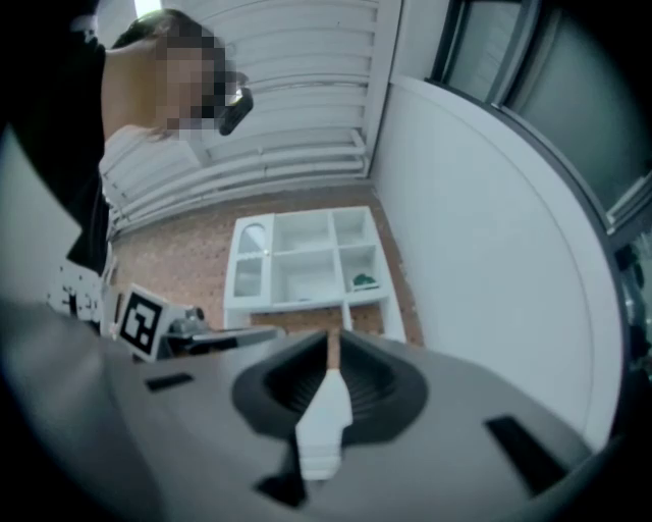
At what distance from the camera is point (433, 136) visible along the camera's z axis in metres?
0.64

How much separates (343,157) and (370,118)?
49.1cm

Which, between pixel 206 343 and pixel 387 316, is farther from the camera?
pixel 387 316

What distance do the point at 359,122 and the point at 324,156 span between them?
0.53 metres

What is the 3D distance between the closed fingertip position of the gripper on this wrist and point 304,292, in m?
1.00

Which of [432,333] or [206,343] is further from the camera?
[432,333]

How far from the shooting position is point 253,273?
86.9 cm

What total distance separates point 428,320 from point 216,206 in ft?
7.77

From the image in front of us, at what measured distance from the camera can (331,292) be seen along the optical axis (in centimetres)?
107.4

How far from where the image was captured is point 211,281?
1148mm

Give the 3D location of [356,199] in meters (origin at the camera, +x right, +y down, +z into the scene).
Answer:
(0.294, -0.620, 1.558)

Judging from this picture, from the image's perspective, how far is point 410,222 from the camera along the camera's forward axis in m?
1.09

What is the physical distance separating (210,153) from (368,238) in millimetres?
1980

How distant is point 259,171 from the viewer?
1304mm

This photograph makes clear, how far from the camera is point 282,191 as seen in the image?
161.2 cm

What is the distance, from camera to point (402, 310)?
3.560ft

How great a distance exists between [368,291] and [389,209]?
3.010ft

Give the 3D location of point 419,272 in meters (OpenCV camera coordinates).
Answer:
(0.670, 0.111, 1.034)

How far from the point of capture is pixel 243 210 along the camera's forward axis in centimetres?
148.7

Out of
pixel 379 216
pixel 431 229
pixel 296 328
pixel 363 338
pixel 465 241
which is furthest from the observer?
pixel 379 216

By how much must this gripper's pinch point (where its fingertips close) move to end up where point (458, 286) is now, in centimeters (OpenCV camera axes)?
(70.3, 10.3, 56.0)

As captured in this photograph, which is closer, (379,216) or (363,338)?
(363,338)

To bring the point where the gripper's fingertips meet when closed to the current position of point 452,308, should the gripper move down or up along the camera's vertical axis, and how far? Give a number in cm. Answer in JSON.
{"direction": "down", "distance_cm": 23.6}

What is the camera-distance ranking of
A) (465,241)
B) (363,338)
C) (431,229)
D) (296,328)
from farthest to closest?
(296,328), (431,229), (465,241), (363,338)

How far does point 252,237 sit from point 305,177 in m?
0.89

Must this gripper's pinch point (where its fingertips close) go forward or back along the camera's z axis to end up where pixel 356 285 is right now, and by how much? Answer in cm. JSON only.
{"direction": "forward", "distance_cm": 76.0}

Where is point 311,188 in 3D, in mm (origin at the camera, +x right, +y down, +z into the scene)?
(-192, -781, 1630)
